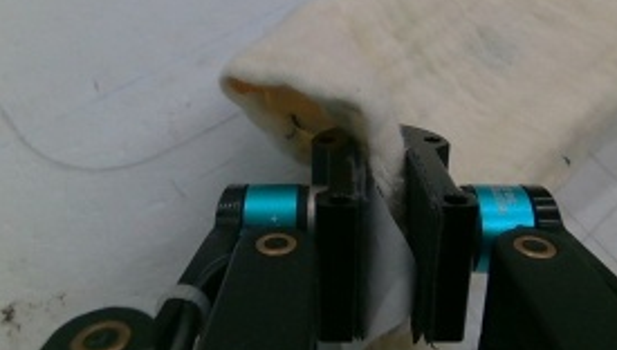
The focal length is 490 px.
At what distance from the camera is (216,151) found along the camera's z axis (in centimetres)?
12.5

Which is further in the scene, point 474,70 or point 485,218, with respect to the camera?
point 474,70

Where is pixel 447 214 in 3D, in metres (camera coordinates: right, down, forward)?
(0.022, 0.006, 0.075)

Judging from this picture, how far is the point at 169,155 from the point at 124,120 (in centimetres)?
1.6

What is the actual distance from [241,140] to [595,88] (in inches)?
4.09

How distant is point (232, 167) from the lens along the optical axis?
0.405ft

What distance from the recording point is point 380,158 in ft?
0.307

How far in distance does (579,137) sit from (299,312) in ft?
0.360

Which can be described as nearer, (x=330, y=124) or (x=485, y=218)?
(x=485, y=218)

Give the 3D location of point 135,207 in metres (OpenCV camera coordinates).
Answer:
(-0.041, 0.008, 0.117)

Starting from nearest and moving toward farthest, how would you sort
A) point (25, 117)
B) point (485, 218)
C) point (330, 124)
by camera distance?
point (485, 218), point (330, 124), point (25, 117)

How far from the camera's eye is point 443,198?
0.078 m

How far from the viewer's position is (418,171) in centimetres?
8.7

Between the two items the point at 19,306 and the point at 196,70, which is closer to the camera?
the point at 19,306

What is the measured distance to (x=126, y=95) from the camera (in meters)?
0.130

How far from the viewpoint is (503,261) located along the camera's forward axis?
68 mm

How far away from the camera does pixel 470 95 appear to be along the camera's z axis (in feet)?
0.437

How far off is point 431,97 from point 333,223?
62 millimetres

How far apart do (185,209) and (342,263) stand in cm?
5.2

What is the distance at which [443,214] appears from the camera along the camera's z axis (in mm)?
76

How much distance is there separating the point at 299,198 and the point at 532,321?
0.039 m

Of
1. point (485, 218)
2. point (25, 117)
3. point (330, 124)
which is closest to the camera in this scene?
point (485, 218)

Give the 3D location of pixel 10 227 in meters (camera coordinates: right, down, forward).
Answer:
(-0.067, 0.012, 0.113)
